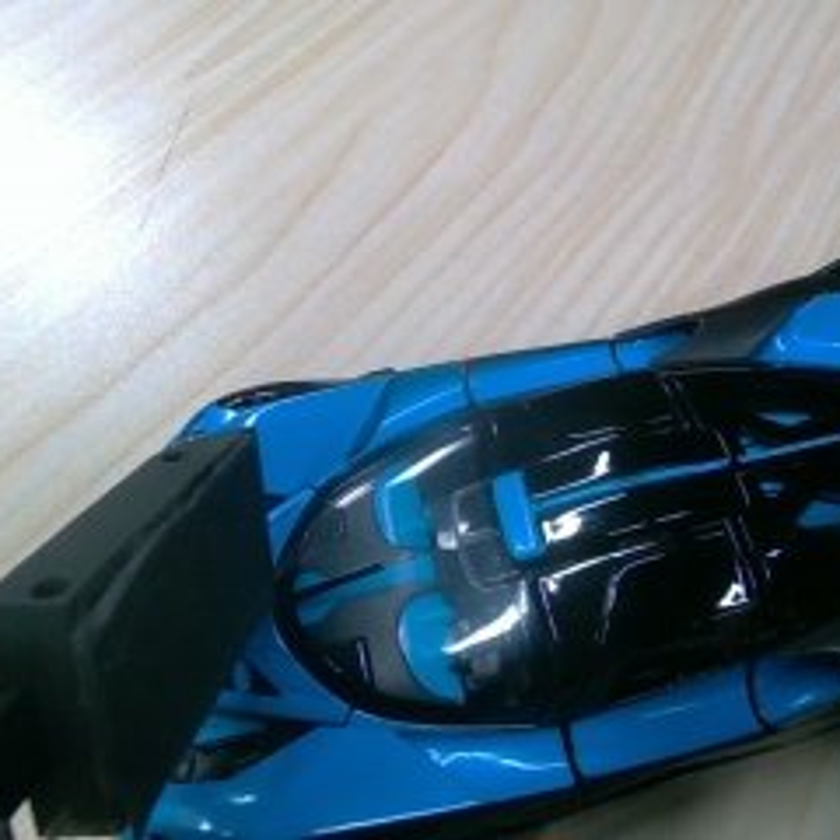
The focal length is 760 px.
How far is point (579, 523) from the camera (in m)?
0.09
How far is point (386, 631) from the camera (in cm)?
9.7
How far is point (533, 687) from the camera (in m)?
0.09
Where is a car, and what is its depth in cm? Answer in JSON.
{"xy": [586, 523], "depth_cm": 9.4}
